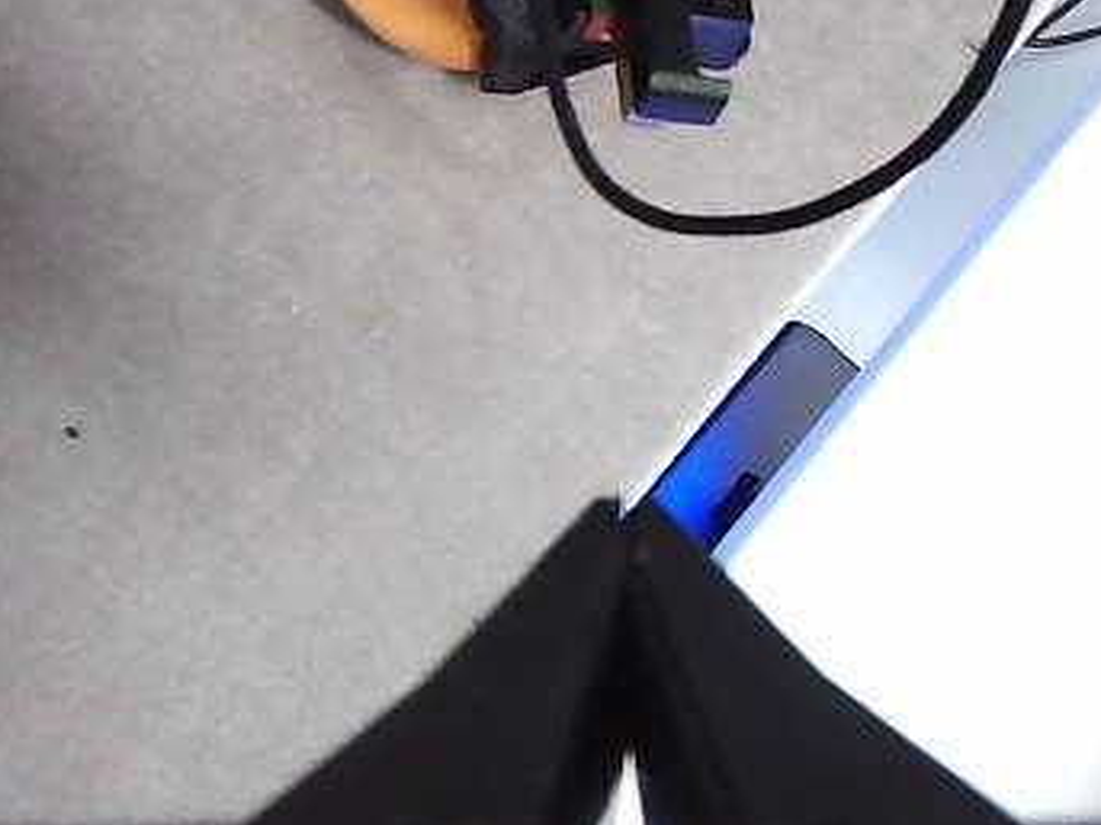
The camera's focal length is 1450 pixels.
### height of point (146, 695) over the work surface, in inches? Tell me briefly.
It's 0.0 in up.

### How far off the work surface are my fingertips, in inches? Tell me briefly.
I'd estimate 9.5 in.

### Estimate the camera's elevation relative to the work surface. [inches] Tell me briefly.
The camera is at 14.3 in.

